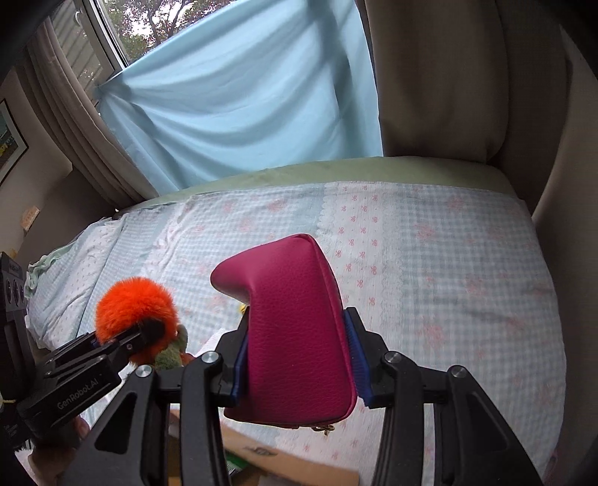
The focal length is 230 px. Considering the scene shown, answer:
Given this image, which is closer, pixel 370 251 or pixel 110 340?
pixel 110 340

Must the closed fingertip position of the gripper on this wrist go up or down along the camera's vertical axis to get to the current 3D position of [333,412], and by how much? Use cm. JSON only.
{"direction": "down", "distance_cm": 2.7}

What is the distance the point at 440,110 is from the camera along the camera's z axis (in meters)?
0.41

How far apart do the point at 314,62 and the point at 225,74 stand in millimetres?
325

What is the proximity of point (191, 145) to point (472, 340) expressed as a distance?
1.21 meters

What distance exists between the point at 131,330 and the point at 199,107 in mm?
948

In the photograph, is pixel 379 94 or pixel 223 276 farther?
pixel 379 94

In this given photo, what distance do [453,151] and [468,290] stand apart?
418 mm

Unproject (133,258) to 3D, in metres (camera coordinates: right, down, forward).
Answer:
(-0.623, 0.013, 0.702)

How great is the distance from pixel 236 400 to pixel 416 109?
2.145 feet

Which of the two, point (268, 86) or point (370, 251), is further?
point (268, 86)

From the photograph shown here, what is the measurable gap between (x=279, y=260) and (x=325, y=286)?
0.03 metres

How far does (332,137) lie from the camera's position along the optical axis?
0.79 metres

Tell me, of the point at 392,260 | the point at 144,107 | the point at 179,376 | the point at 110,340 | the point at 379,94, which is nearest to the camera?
the point at 179,376

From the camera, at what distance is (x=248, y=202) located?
2.055ft

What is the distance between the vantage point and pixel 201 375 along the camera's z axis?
0.07 metres

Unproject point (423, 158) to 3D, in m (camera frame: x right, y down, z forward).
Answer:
(0.348, -0.270, 0.533)

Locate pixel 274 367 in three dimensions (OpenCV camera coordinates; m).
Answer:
(-0.010, 0.046, 0.085)

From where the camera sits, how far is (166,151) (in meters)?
0.95

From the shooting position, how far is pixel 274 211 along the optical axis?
1.890ft

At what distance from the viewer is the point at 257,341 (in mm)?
91

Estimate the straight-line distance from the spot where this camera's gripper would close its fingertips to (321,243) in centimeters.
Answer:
35.7

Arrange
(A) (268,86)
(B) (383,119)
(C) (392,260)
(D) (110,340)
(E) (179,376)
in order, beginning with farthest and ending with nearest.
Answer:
(A) (268,86) → (B) (383,119) → (C) (392,260) → (D) (110,340) → (E) (179,376)

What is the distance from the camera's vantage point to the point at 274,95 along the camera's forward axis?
0.68 m

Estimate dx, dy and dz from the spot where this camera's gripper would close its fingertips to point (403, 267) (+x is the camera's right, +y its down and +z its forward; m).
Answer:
(0.191, -0.014, 0.264)

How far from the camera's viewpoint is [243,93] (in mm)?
678

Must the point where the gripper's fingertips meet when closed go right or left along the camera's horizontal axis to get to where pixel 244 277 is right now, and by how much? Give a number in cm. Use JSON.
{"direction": "left", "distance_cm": 2.8}
